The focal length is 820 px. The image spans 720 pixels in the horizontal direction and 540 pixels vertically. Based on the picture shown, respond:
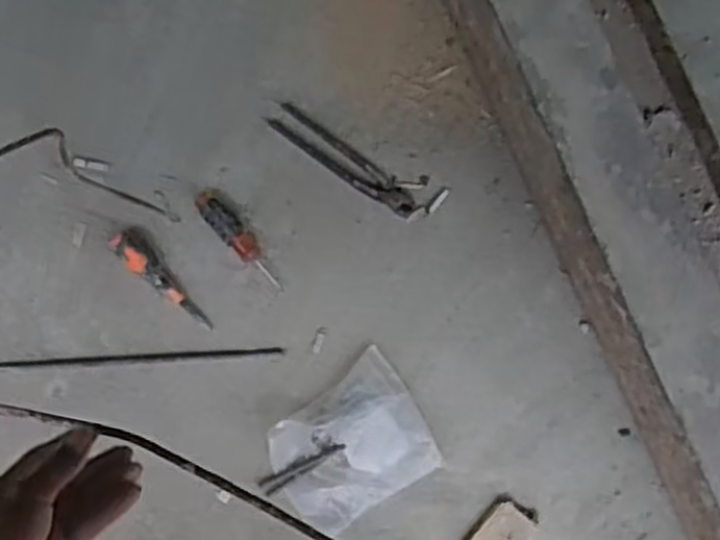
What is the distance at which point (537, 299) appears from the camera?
3.570 ft

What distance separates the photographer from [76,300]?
987 mm

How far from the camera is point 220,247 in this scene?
1004 millimetres

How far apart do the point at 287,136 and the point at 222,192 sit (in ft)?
0.370

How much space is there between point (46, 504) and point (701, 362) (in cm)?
75.2

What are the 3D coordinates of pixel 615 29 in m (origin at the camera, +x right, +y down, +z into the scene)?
(0.335, -0.316, 1.095)

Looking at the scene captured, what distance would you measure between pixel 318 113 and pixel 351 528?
1.735ft

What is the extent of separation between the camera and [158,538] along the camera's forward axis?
3.195 feet

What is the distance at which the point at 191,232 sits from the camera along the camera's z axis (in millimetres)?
997

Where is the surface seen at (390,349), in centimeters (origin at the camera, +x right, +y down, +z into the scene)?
(3.9, 10.3, 105.6)

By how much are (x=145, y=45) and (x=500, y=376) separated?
633 millimetres

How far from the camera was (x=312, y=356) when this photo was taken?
3.385ft

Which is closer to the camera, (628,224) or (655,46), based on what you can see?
(628,224)

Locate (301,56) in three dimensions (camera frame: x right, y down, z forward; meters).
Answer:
(-0.076, -0.278, 1.065)

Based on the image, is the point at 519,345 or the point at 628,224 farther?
the point at 519,345

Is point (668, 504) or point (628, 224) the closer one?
point (628, 224)

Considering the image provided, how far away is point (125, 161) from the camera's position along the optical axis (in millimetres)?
1014

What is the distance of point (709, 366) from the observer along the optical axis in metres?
0.966

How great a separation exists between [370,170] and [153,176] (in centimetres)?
27.7

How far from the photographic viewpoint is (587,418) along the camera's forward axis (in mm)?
1086

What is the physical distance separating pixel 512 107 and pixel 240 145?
1.120 feet
